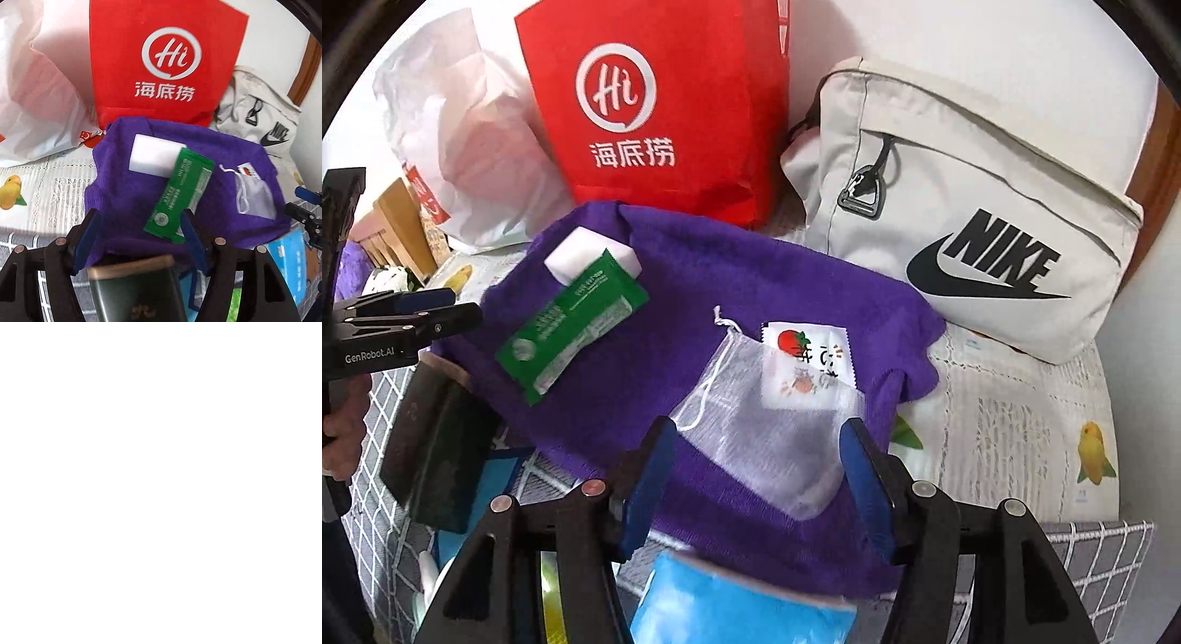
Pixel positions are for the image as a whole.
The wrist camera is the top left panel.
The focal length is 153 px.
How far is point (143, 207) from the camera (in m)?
0.20
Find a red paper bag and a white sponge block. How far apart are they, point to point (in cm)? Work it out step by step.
Red paper bag: pixel (165, 60), depth ~ 16.9 cm
White sponge block: pixel (153, 155), depth ~ 21.0 cm
Difference across the image ~ 13.6 cm
Depth difference = 21.0 - 16.9 = 4.1 cm
Distance = sqrt(difference across the image**2 + depth difference**2) = sqrt(13.6**2 + 4.1**2) = 14.2 cm
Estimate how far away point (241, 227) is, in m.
0.19
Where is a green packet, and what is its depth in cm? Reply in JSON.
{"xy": [178, 192], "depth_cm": 19.5}
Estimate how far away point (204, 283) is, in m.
0.15
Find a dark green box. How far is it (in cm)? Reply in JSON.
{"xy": [136, 290], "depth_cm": 9.8}
